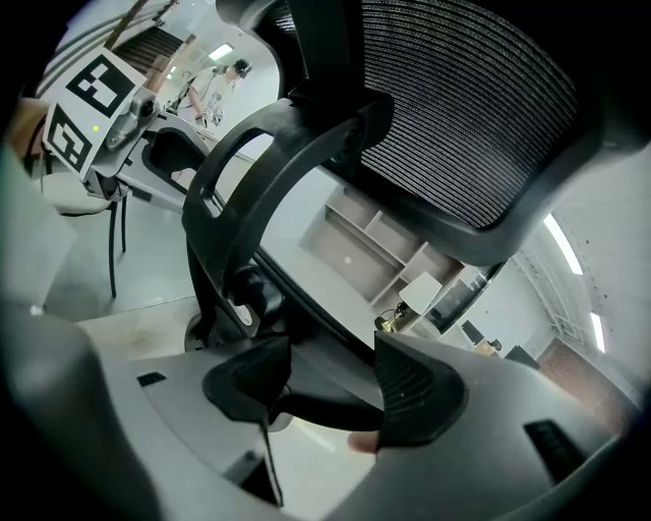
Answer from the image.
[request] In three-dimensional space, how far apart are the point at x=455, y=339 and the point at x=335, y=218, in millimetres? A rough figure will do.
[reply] About 4043 mm.
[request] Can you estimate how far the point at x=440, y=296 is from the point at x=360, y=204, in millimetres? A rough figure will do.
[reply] About 748 mm.
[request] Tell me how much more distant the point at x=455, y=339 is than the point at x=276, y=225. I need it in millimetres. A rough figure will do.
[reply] About 1571 mm.
